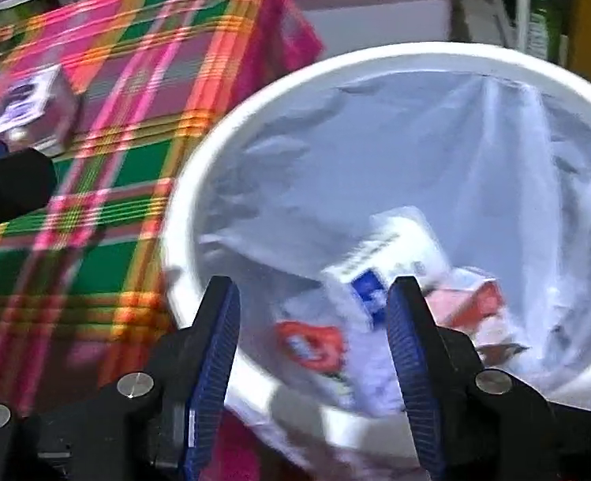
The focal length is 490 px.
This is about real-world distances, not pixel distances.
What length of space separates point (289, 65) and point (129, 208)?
10.48 inches

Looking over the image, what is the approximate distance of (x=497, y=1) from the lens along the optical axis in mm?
1152

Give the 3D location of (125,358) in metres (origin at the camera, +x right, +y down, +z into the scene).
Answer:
(-0.072, 0.052, 0.196)

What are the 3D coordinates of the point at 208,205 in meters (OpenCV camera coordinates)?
(-0.044, -0.017, 0.245)

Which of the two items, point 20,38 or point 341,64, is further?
point 20,38

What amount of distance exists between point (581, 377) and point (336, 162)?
0.695ft

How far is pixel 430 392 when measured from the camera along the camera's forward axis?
8.5 centimetres

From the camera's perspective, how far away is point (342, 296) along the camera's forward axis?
28.9 cm

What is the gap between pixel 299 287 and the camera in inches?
12.42

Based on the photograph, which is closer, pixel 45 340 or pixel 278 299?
pixel 45 340

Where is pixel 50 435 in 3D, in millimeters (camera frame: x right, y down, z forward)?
(-43, 36, 74)

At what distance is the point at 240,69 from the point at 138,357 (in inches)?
9.04

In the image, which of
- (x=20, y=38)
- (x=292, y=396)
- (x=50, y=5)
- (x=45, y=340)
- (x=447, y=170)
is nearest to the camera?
(x=292, y=396)

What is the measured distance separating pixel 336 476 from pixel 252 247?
135mm

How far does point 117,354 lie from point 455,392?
0.158 m

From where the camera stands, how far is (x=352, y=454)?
0.151 m

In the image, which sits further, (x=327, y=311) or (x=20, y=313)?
(x=327, y=311)

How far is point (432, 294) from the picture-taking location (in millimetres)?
292

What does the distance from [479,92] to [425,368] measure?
0.778ft

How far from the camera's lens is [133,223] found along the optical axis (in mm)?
246

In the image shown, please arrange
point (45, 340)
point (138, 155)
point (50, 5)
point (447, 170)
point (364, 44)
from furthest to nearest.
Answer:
point (50, 5) > point (364, 44) > point (447, 170) > point (138, 155) > point (45, 340)

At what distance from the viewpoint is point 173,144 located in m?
0.281

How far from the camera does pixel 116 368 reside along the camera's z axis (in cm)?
19.3
